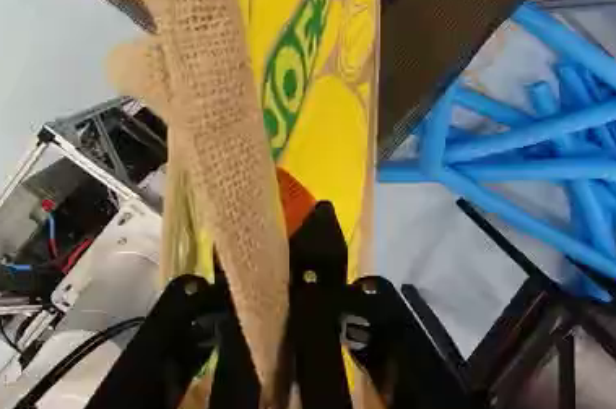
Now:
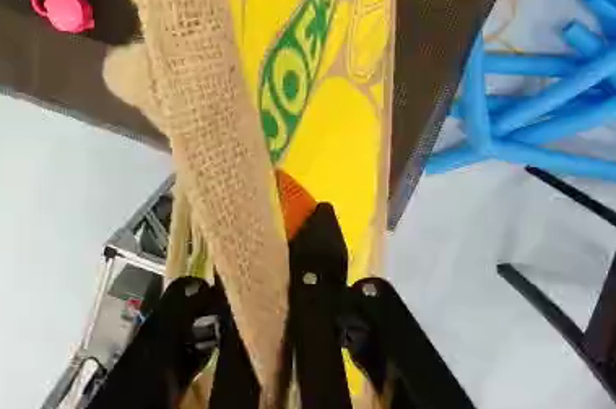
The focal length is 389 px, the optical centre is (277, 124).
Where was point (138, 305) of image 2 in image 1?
[52, 208]
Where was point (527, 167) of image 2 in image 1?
[459, 200]
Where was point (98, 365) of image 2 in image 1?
out of view
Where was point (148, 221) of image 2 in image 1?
[94, 124]
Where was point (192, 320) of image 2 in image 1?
on the gripper
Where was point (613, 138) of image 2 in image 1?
[537, 199]
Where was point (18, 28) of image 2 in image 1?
out of view
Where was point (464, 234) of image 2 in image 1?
[383, 247]
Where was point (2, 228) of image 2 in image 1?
out of view
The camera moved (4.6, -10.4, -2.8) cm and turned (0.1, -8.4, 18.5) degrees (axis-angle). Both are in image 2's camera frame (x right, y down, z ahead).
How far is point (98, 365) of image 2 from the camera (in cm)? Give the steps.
Same point in image 1: out of view, so can't triangulate
Estimated depth ≈ 78.1 cm
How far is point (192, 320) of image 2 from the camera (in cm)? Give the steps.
Same point in image 1: it moves with the camera, so can't triangulate
Estimated depth ≈ 11.8 cm
